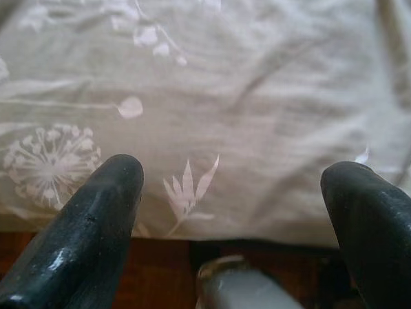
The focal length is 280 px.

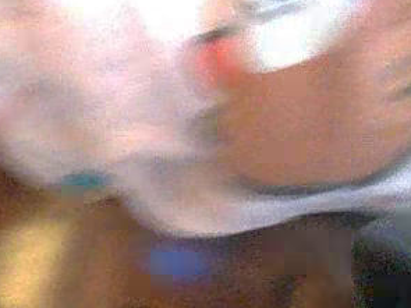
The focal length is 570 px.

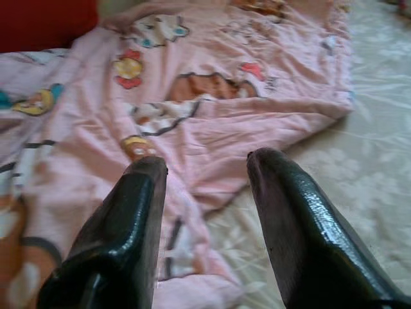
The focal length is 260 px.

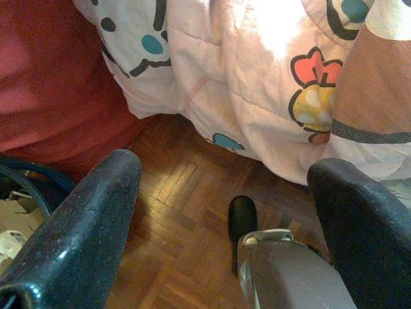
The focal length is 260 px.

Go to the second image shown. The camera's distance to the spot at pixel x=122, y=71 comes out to 27.1 cm.
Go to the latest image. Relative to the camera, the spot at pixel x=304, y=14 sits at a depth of 21.6 cm.
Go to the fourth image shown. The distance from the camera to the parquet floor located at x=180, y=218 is 65.6 cm.
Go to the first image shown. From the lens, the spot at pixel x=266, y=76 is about 26.7 cm away.
